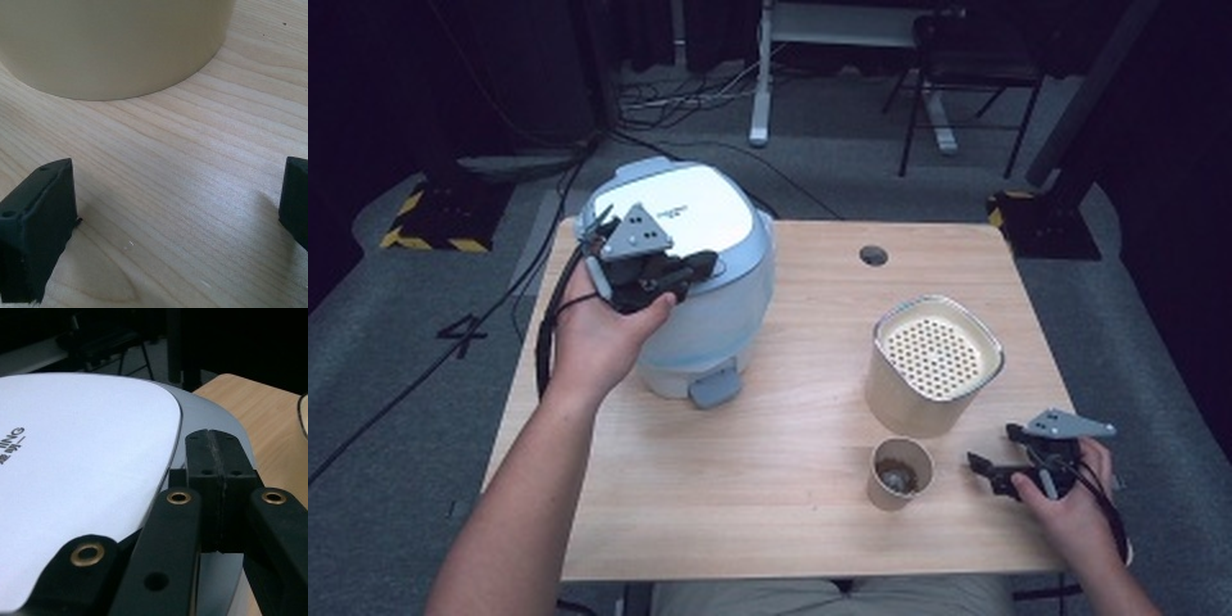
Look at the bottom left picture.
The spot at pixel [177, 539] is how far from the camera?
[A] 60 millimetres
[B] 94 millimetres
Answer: A
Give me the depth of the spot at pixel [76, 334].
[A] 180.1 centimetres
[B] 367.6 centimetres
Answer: A
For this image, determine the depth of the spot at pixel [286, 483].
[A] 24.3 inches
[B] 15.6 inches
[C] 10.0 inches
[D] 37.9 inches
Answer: B
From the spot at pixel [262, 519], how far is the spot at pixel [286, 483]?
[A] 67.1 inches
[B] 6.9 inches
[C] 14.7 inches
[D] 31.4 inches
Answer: C
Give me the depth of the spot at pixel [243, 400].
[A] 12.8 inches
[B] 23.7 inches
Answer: B
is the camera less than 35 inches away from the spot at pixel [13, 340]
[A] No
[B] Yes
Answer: A
